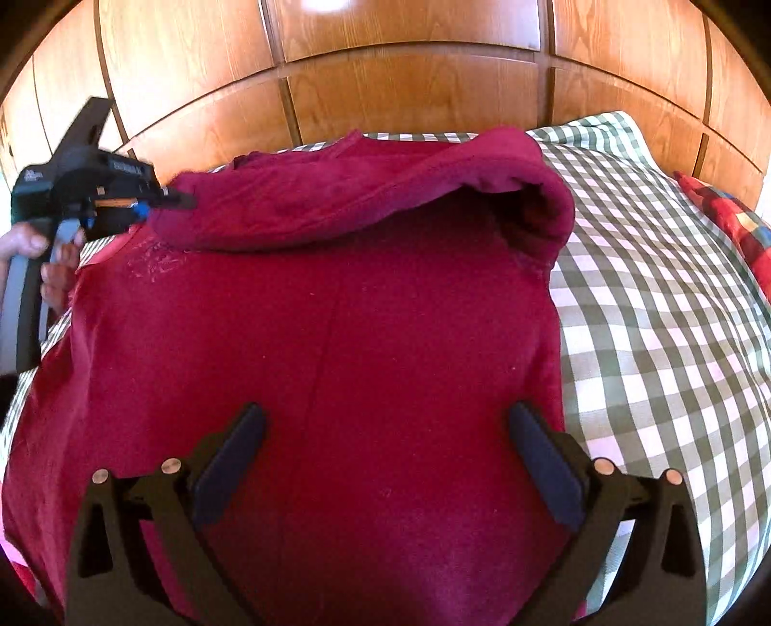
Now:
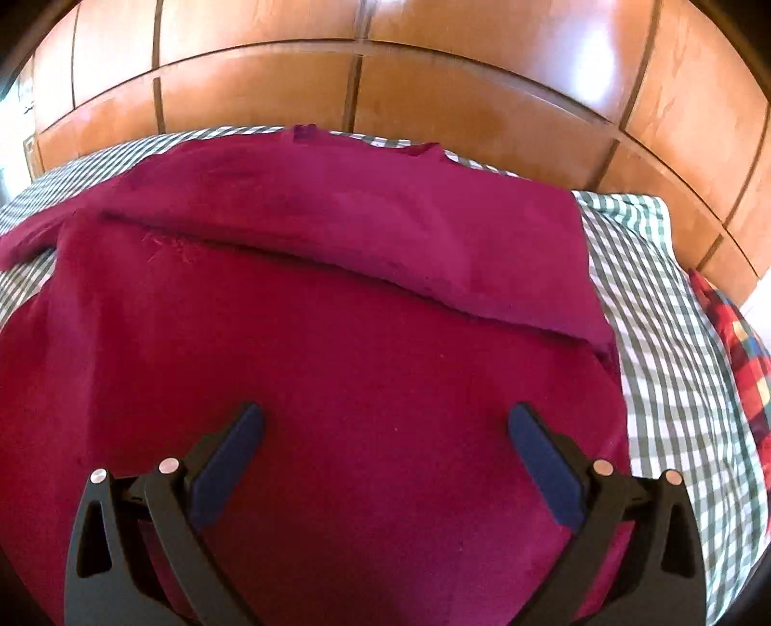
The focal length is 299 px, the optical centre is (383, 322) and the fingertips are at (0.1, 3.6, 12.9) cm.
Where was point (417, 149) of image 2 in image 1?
[342, 142]
